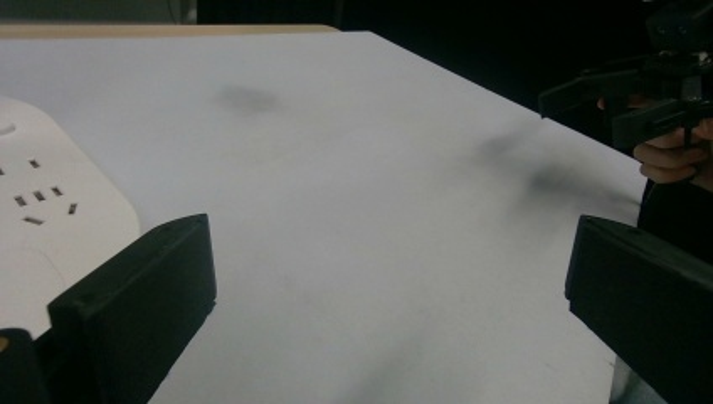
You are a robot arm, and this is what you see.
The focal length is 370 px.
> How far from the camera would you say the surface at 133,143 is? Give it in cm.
25cm
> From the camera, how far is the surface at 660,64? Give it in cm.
30cm
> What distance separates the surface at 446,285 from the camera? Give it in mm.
227mm
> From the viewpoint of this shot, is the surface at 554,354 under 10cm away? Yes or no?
no
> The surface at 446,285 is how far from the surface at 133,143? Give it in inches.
9in
